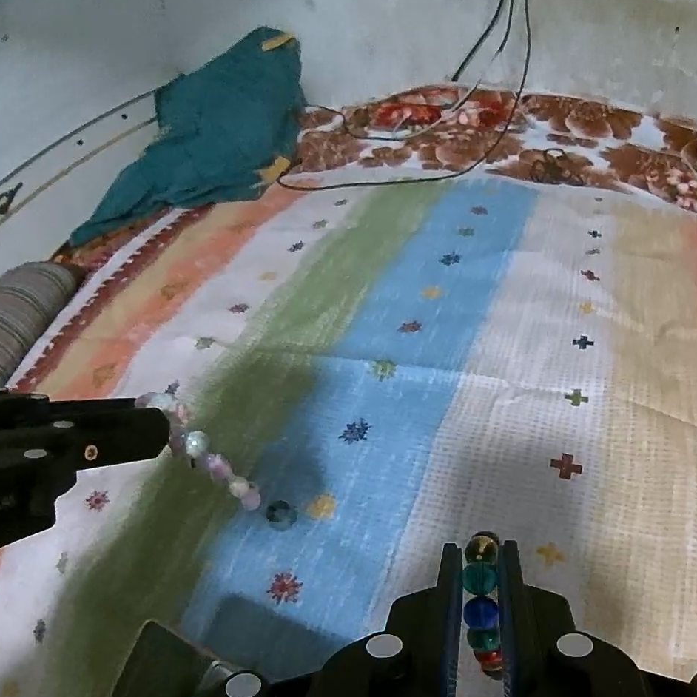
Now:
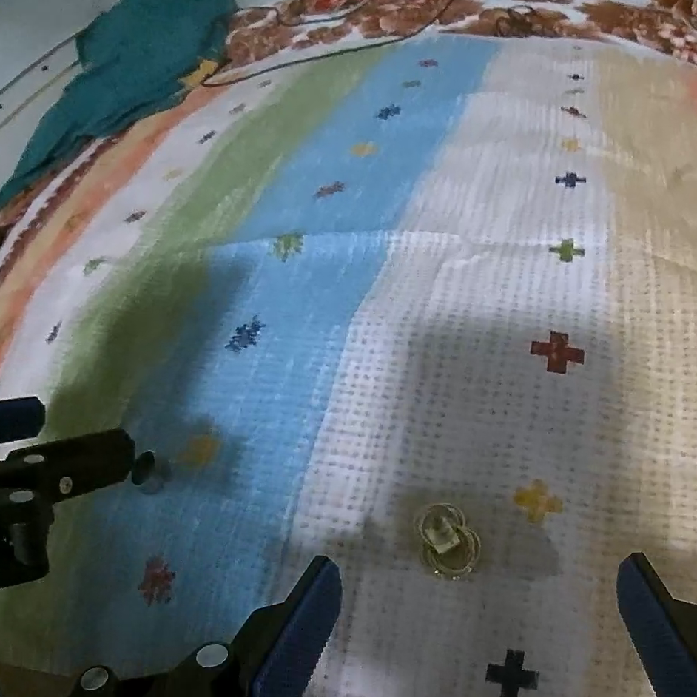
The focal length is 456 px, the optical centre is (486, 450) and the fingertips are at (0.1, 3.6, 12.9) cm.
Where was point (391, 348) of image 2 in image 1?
[463, 456]
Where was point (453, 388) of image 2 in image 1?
[502, 484]
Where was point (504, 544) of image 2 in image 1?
[529, 577]
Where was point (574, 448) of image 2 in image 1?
[573, 524]
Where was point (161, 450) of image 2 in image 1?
[291, 502]
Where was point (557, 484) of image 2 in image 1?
[562, 545]
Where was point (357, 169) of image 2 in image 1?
[429, 310]
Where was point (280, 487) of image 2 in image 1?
[384, 536]
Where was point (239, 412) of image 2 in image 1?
[352, 484]
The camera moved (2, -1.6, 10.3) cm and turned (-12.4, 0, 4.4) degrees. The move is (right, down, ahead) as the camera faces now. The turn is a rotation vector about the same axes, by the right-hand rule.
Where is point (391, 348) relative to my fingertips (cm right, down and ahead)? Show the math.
Match in image 1: (463, 456)
Lens distortion: small
Without the rotation = (463, 456) rotated by (12.4, 0, -4.4) degrees = (459, 358)
Shift in x = 459 − 391 = 68 px
Pixels from centre = 459 − 486 = -27 px
Depth = (focal length × move right − pixels from centre × move ahead) / shift = (456 × 2 − (-27) × 10.3) / 68 = (912 − (-278.1)) / 68 = 1190.1 / 68 = 17.5 cm
Right of the camera ≈ -3.8 cm
Down from the camera ≈ -4.1 cm
Offset = (right, down, depth) − fingertips = (-3.8, -4.1, 17.5) − (0.1, 3.6, 12.9) = (-3.9, -7.7, 4.6) cm
Between the fingers? no
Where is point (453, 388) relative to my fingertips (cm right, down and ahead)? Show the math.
Match in image 1: (502, 484)
Lens distortion: small
Without the rotation = (502, 484) rotated by (12.4, 0, -4.4) degrees = (501, 384)
Shift in x = 501 − 453 = 48 px
Pixels from centre = 501 − 486 = 15 px
Depth = (focal length × move right − pixels from centre × move ahead) / shift = (456 × 2 − 15 × 10.3) / 48 = (912 − 154.5) / 48 = 757.5 / 48 = 15.8 cm
Right of the camera = (x − centre x) × depth / focal length = (453 − 486) × 15.8 / 456 = -1.1 cm
Down from the camera = (y − centre y) × depth / focal length = (388 − 450) × 15.8 / 456 = -2.1 cm
Offset = (right, down, depth) − fingertips = (-1.1, -2.1, 15.8) − (0.1, 3.6, 12.9) = (-1.2, -5.7, 2.9) cm
Between the fingers? no
